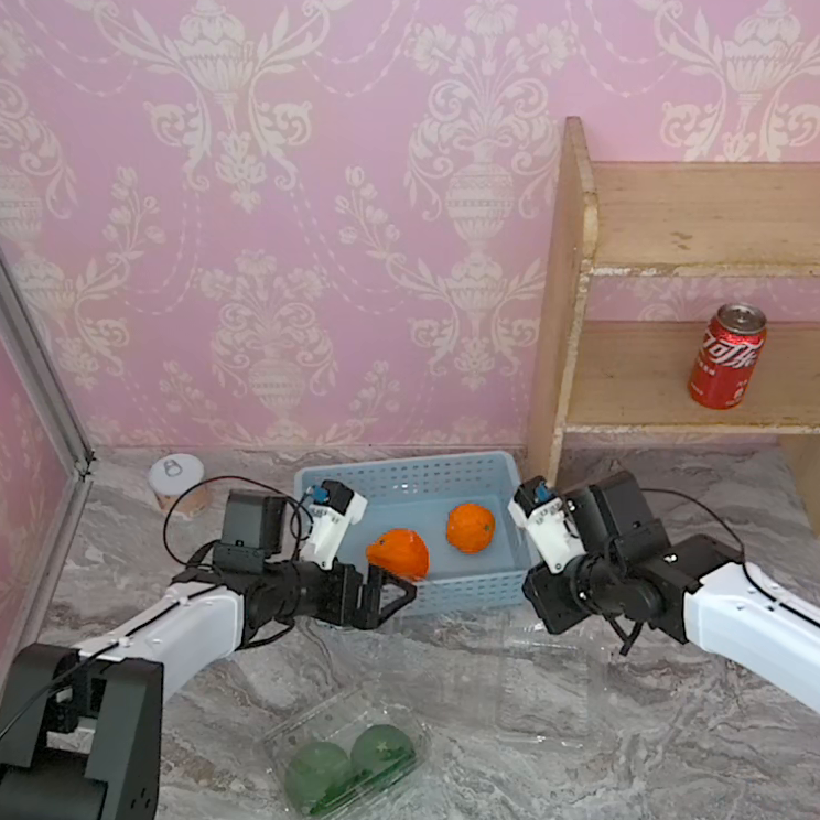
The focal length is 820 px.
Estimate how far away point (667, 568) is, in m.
0.648
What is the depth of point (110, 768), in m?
0.495
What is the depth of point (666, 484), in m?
1.203
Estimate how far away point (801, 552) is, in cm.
111.3
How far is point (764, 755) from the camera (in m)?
0.930
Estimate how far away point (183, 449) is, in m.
1.248
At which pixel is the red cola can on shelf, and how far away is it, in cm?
(721, 379), 95.0 cm
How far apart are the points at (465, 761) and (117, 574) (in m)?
0.526
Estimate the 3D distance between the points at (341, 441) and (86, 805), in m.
0.822
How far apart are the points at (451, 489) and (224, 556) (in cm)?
44.4
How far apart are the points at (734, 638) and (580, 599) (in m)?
0.194
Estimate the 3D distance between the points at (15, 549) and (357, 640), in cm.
48.9
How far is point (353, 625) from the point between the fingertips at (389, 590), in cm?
10.0
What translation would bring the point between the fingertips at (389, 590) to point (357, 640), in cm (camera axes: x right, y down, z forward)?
-4.4, 7.0, 8.7
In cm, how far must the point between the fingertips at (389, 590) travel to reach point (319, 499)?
14.2
